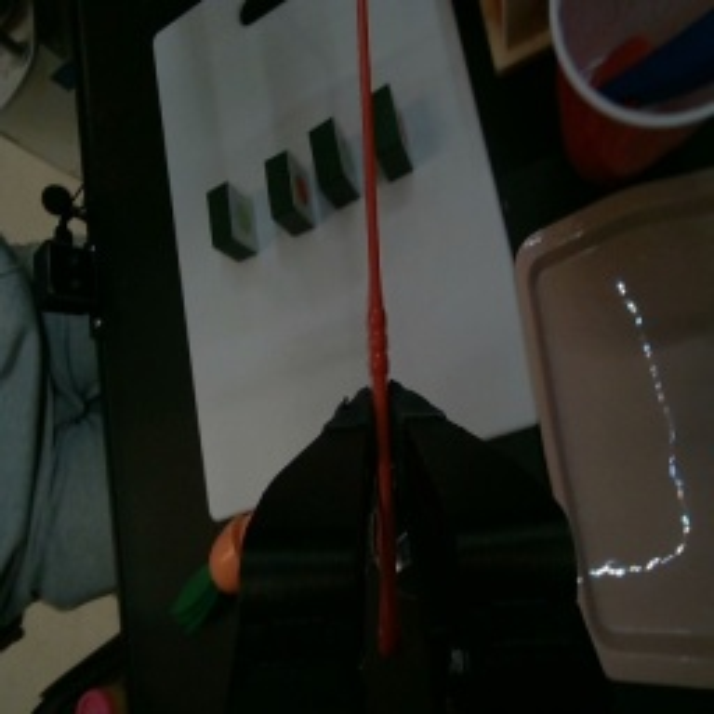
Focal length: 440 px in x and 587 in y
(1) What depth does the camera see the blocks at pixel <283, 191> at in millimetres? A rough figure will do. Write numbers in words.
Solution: three hundred twenty-one millimetres
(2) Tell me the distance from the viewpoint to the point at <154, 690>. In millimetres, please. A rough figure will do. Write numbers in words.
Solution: three hundred seventy-three millimetres
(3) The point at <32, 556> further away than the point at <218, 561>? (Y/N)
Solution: Y
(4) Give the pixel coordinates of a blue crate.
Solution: not in frame
